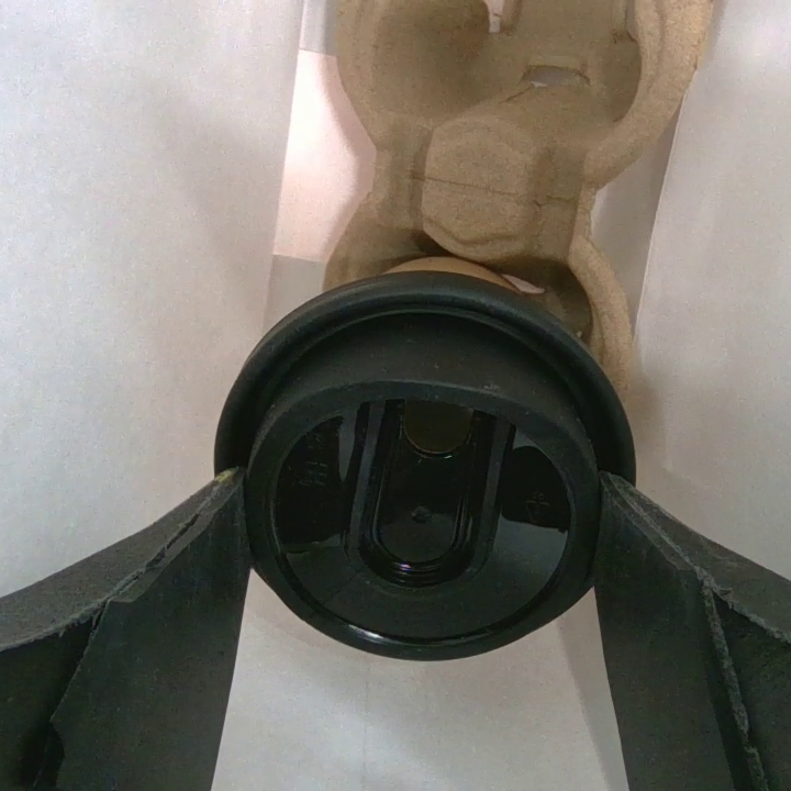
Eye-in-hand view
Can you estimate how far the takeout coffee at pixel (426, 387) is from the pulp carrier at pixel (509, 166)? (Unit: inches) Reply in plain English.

Between the pulp carrier at pixel (509, 166) and the takeout coffee at pixel (426, 387), the distance is 3.6 inches.

